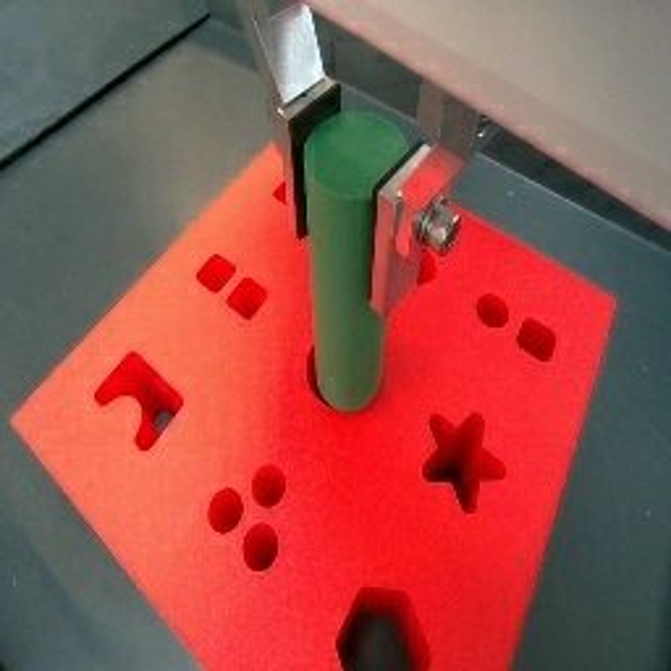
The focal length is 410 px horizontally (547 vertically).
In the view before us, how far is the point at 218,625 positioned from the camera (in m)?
0.157

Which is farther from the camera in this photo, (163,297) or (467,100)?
(163,297)

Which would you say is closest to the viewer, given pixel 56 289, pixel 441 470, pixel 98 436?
pixel 98 436

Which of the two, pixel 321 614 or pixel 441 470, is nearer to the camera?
pixel 321 614

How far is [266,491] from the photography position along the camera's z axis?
0.194 meters

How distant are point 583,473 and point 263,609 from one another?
19.0cm

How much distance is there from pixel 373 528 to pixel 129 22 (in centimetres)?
45.3

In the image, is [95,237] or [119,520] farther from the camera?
[95,237]

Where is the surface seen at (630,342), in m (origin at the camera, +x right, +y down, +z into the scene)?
(0.204, 0.003, 0.273)

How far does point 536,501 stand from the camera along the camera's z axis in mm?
177

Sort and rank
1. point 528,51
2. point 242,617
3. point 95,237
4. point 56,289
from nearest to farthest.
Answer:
point 528,51 < point 242,617 < point 56,289 < point 95,237

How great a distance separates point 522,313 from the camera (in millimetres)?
222

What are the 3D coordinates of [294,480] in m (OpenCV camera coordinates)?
(-0.015, 0.049, 0.183)

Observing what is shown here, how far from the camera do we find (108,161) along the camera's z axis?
36.2cm

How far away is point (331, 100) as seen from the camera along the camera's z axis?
0.424 feet

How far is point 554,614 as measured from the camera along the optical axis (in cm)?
20.3

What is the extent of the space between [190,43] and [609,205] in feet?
1.415

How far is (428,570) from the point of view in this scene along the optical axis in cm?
16.5

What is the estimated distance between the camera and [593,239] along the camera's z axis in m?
0.313

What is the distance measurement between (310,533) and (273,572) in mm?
19

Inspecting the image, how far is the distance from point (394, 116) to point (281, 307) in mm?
229

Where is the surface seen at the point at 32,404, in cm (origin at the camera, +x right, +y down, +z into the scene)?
(-14.7, 2.6, 20.1)

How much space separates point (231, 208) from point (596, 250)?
0.270m
